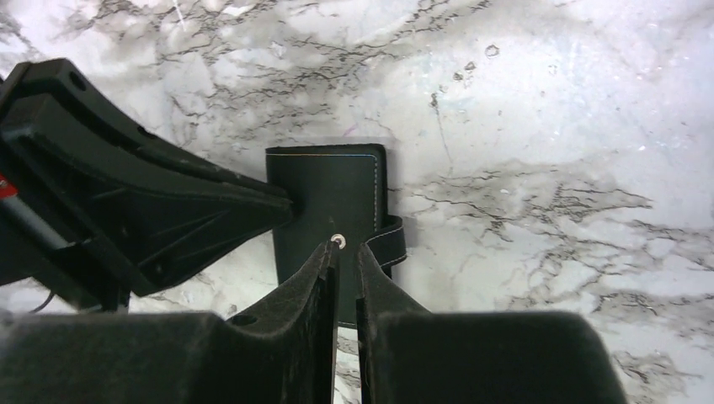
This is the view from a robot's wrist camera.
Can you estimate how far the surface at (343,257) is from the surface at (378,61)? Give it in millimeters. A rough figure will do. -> Straight line: 110 millimeters.
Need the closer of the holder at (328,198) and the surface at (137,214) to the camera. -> The surface at (137,214) is closer to the camera.
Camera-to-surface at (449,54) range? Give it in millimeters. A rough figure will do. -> Approximately 181 millimeters.
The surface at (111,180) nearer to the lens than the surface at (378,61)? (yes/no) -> yes
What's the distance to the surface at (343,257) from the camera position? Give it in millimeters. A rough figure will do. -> Its depth is about 212 millimeters.
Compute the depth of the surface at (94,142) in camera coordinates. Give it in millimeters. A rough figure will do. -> The surface at (94,142) sits about 137 millimeters away.
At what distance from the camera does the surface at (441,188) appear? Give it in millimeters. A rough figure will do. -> Depth: 198 millimeters.
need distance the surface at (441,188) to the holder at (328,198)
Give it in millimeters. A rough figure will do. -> About 63 millimeters, straight-line.
